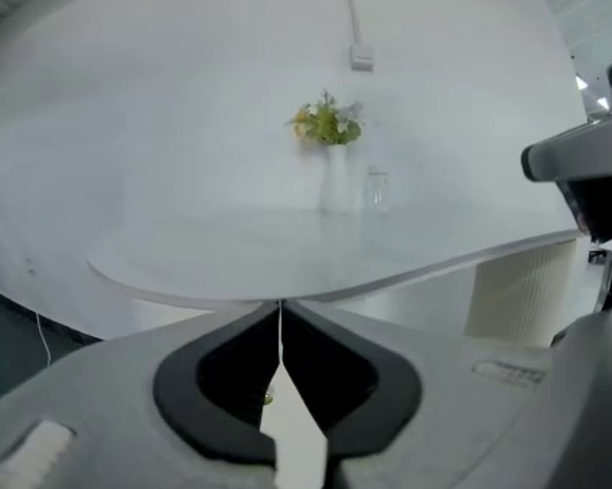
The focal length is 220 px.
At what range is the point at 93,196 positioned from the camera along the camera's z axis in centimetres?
67.1

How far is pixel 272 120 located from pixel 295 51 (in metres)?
0.31

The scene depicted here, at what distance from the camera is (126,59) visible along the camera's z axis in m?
0.54

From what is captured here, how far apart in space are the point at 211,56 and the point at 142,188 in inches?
23.29

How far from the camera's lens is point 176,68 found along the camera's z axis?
1.925 ft

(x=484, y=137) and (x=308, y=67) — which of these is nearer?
(x=308, y=67)

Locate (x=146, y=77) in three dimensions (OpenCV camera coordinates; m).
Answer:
(-0.652, -0.655, 0.579)

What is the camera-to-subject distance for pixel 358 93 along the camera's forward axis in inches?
26.65

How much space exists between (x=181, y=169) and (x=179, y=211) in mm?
156

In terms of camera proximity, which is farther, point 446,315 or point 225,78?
point 446,315

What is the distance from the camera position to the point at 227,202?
28.61 inches

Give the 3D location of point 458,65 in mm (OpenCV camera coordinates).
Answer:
(728, -759, 680)

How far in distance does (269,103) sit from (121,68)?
0.72 m

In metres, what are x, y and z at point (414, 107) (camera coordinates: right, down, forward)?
(0.445, -0.514, 0.707)

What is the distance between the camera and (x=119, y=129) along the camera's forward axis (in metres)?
0.62

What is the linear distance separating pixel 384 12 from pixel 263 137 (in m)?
0.81

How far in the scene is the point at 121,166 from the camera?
657 mm

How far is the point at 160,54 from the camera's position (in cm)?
55.9

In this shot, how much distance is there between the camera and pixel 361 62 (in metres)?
0.62

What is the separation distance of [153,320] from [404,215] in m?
1.10
